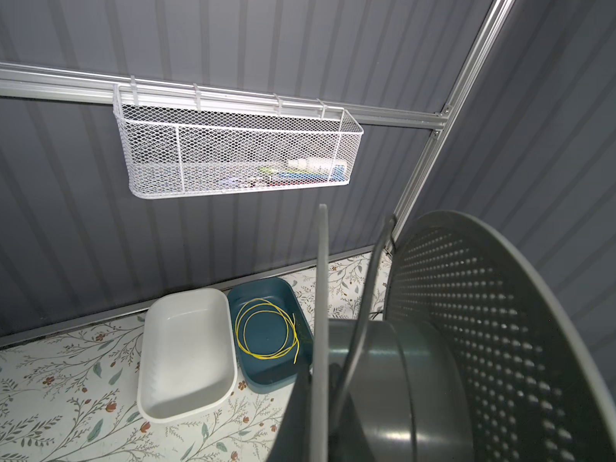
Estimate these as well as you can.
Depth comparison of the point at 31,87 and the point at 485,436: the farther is the point at 31,87.
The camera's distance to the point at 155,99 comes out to 0.41 m.
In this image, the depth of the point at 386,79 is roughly 0.59 m.
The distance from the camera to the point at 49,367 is 0.51 m.
